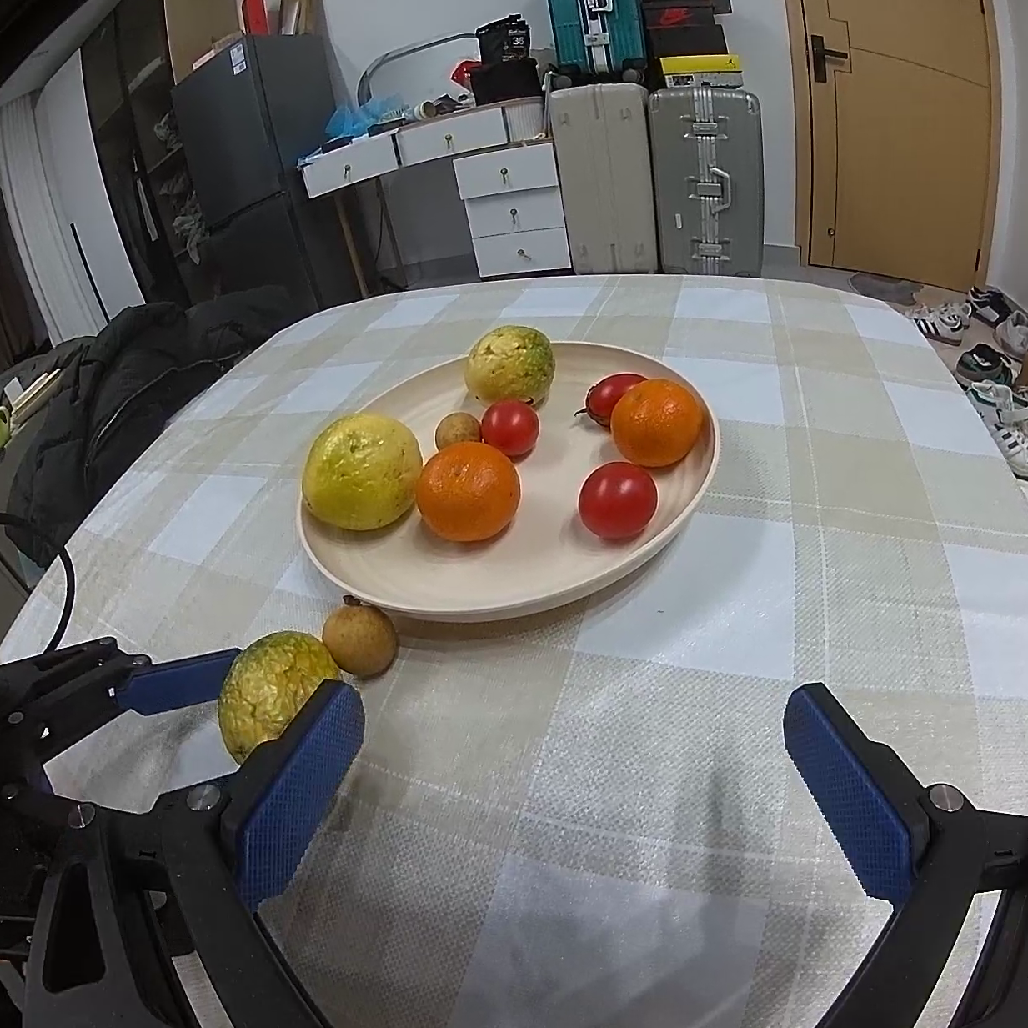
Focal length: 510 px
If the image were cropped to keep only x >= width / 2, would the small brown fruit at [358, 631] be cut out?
yes
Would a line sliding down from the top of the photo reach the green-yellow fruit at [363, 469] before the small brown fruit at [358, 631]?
yes
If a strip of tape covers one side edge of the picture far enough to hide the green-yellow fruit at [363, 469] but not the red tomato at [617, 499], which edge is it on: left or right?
left
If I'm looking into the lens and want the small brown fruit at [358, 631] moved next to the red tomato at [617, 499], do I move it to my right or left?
left
